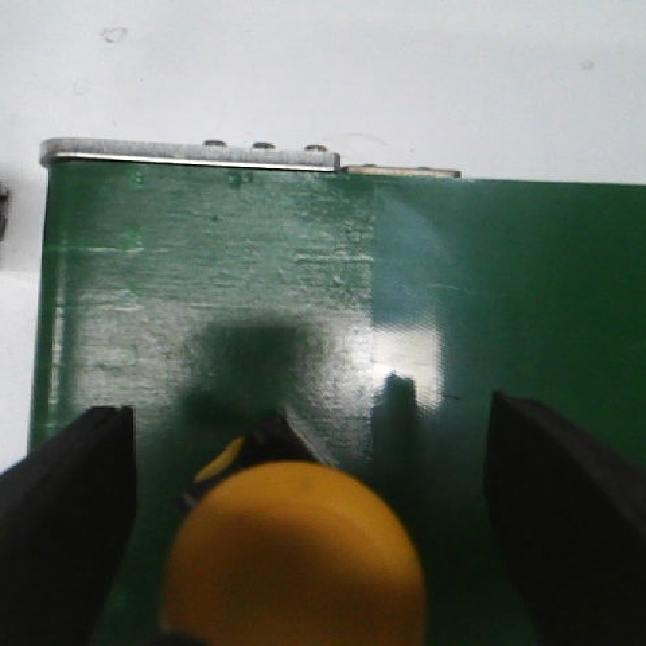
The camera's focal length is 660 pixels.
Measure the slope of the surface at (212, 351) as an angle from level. 1 degree
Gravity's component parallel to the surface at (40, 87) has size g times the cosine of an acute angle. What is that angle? 90 degrees
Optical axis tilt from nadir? 5 degrees
